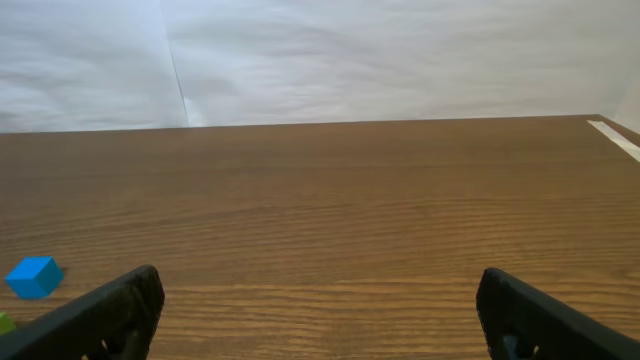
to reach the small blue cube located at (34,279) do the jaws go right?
No
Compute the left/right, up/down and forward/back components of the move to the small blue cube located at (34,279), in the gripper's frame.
0.263 m left / 0.144 m down / 0.142 m forward
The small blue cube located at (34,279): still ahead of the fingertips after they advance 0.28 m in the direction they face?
No
